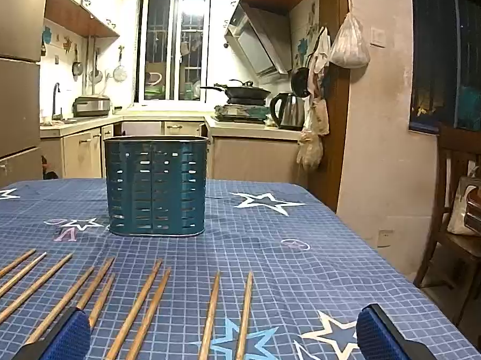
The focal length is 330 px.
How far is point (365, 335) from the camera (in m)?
0.10
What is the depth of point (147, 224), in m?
0.47
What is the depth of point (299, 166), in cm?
170.1
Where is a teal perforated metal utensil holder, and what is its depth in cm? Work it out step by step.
Location: (156, 176)
Edge pixels: (107, 186), (205, 186)
Size in pixels = 205 - 107 = 98 px
Real size ≈ 14.2 cm
Depth = focal length * real size / size in pixels = 330 * 14.2 / 98 = 47.8 cm
